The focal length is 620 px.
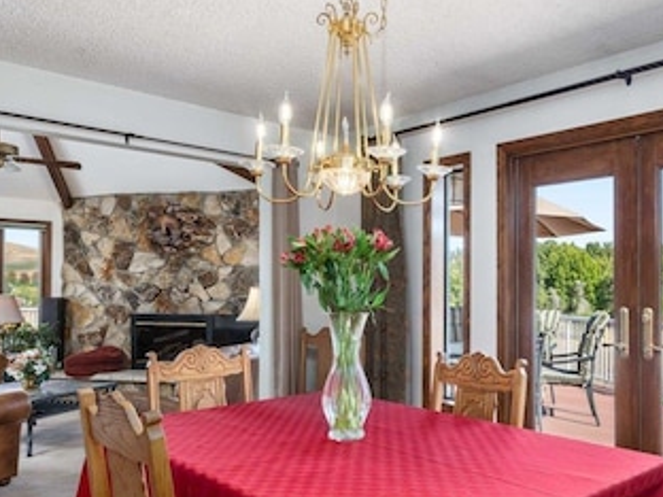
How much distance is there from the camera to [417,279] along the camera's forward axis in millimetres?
4393

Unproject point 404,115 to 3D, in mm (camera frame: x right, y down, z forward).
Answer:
(557, -957, 4597)

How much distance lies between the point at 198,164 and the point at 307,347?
138 inches

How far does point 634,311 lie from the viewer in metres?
3.09

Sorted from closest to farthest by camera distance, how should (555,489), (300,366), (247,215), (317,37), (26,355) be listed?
(555,489), (317,37), (300,366), (26,355), (247,215)

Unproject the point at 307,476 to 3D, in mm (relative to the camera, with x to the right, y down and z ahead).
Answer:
(-61, 617, 1655)

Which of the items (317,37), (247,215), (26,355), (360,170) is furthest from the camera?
(247,215)

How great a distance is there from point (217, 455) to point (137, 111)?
115 inches

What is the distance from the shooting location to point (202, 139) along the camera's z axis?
451cm

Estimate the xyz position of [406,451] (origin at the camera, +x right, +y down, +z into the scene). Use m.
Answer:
(0.24, 0.64, 1.89)

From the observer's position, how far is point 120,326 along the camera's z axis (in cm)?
829

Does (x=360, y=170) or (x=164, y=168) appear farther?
(x=164, y=168)

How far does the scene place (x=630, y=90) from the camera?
10.3 feet

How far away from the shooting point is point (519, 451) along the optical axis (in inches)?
72.3

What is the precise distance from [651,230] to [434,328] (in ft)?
5.49

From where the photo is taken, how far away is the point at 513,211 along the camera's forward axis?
3769 millimetres

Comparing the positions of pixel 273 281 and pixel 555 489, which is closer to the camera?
pixel 555 489

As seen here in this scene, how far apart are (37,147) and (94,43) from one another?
16.2ft

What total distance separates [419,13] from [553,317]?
6.14 feet

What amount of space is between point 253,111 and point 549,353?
2.62 m

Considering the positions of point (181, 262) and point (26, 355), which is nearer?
point (26, 355)

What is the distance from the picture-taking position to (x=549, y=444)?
1.89 meters

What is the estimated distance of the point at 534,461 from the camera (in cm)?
172
